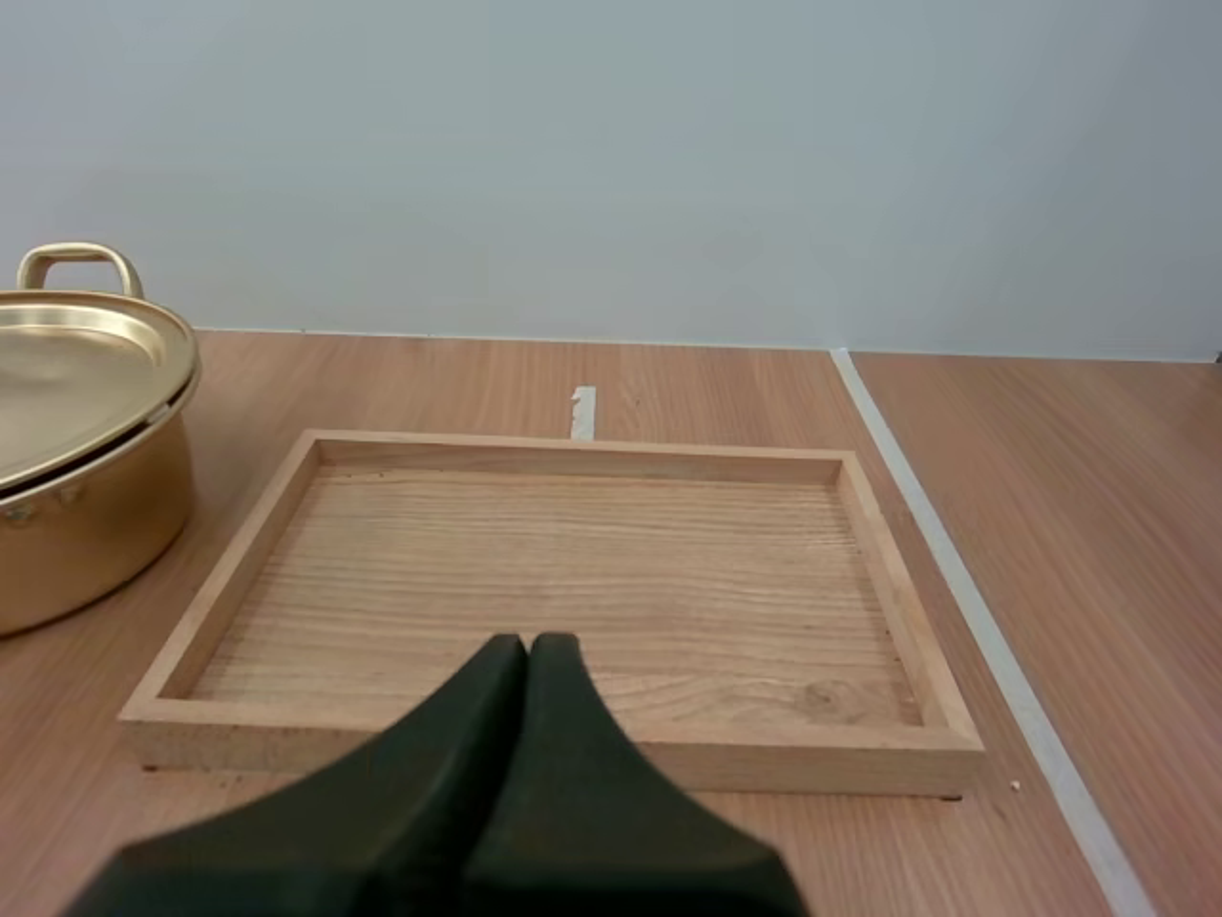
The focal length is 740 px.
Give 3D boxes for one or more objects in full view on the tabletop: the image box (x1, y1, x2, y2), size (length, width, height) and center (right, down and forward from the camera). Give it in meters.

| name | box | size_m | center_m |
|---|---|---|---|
| wooden tray | [122, 432, 981, 795] | [0.257, 0.161, 0.024] | [-0.017, 0.049, 0.287] |

